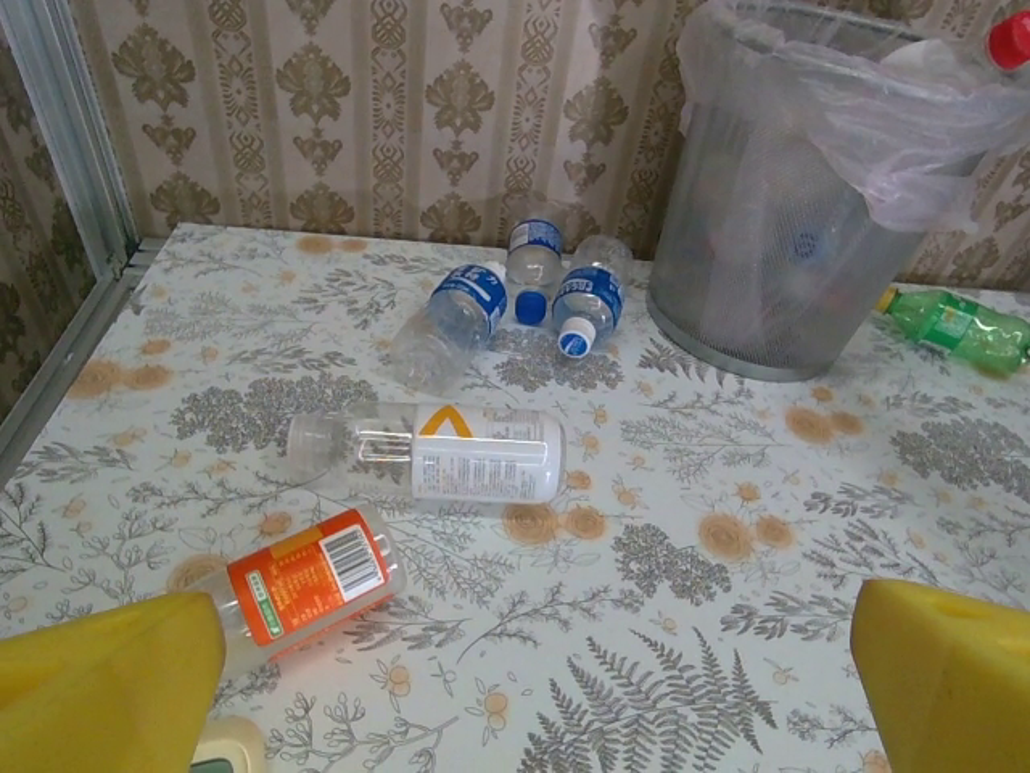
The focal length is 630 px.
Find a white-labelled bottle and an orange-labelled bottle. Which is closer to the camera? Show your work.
White-labelled bottle: at (457, 453), depth ~ 41.5 cm
Orange-labelled bottle: at (298, 580), depth ~ 33.2 cm
Compare the depths: 33.2 < 41.5
Closer: orange-labelled bottle
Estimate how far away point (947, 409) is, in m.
0.622
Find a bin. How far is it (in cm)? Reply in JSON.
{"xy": [757, 242], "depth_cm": 52.7}
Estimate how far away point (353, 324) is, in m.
0.589
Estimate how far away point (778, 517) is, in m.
0.487
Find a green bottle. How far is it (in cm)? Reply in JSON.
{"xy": [958, 327], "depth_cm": 66.1}
